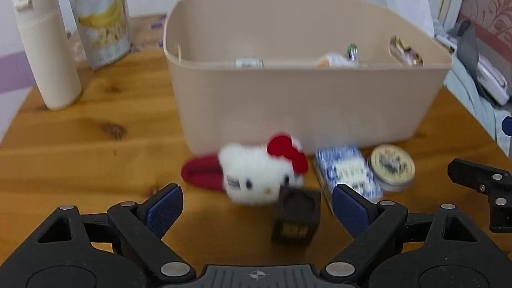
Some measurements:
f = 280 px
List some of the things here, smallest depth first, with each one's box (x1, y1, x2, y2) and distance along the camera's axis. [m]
1. small black box: [272, 187, 321, 244], 0.184 m
2. white plush cat toy: [182, 134, 308, 205], 0.216 m
3. blue and white packet: [314, 146, 383, 209], 0.251 m
4. round tin: [369, 145, 415, 192], 0.254 m

